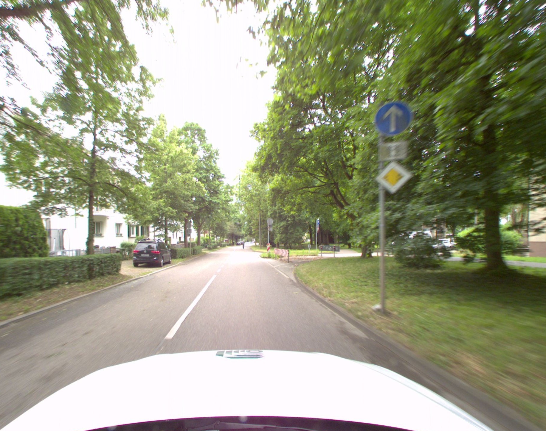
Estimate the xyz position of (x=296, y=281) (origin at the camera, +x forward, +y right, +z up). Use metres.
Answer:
(10.93, 0.83, -2.46)

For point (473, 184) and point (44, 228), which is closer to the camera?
point (473, 184)

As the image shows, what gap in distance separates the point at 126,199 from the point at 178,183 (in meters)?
7.27

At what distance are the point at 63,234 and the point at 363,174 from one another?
2030 centimetres

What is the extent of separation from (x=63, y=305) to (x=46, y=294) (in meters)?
0.89

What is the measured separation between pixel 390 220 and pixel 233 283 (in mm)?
5571

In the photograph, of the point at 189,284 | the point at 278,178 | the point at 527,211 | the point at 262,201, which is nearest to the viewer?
the point at 189,284

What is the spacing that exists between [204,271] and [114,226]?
16.2 meters

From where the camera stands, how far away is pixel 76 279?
8605 mm

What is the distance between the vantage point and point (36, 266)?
21.5 feet

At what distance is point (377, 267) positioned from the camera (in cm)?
1229

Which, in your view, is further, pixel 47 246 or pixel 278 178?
pixel 278 178

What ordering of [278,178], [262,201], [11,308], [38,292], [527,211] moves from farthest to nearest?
1. [262,201]
2. [278,178]
3. [527,211]
4. [38,292]
5. [11,308]

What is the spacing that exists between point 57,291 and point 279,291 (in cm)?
637

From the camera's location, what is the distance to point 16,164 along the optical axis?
5.78 metres

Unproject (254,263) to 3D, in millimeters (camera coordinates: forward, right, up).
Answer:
(19830, -1359, -3324)

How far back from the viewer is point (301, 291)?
348 inches

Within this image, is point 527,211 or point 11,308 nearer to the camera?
point 11,308

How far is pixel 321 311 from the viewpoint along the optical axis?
635cm

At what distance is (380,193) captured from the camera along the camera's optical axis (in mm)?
9010

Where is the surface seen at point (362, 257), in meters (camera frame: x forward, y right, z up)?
(18.60, 5.37, -2.65)

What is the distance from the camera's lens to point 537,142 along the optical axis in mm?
6259

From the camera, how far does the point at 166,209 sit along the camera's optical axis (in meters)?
19.6
